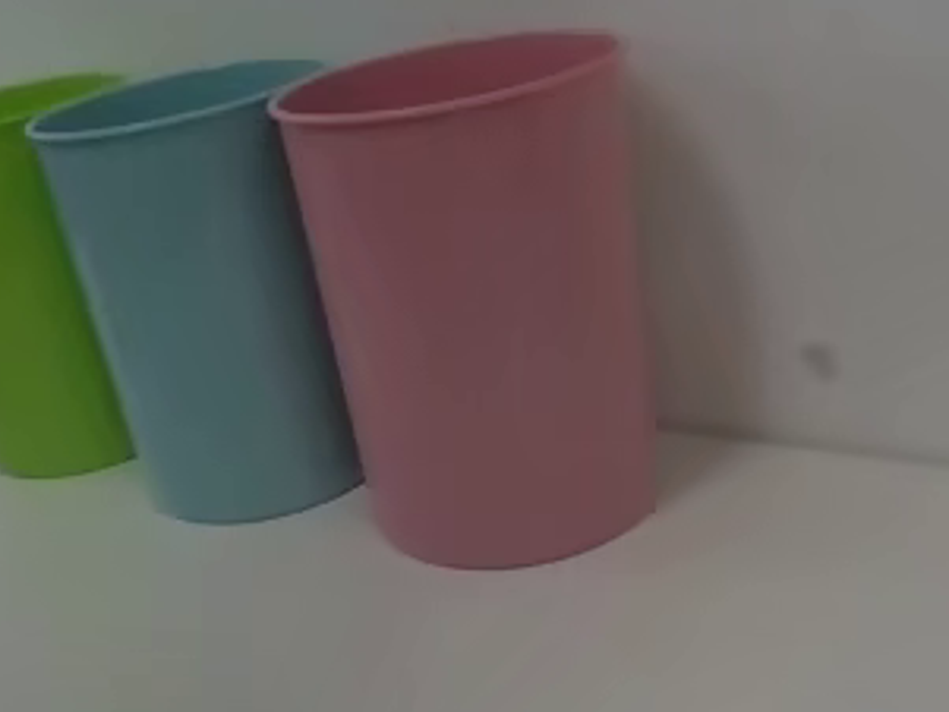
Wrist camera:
Input: Ignore everything else; how wide is the pink bin seen at (474,256)? Report lengths in cm. Round it.
Output: ~14 centimeters
Input: I'd like the real length of the pink bin seen at (474,256), please. Report lengths in cm. Round it.
Output: ~25 centimeters
Input: Camera-to-light blue bin seen at (184,234) range? Report lengths in cm. Round it.
Output: ~58 centimeters
